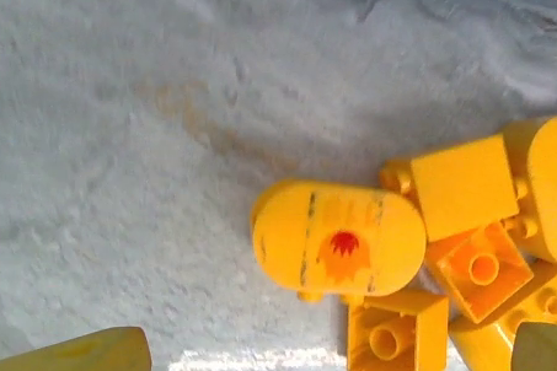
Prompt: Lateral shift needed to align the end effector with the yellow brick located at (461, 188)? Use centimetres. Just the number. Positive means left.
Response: -5

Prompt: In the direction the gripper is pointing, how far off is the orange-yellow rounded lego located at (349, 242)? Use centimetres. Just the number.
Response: 8

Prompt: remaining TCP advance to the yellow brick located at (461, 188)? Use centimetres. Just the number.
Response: 9

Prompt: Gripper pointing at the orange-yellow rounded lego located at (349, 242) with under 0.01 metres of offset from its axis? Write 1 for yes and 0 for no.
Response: 0

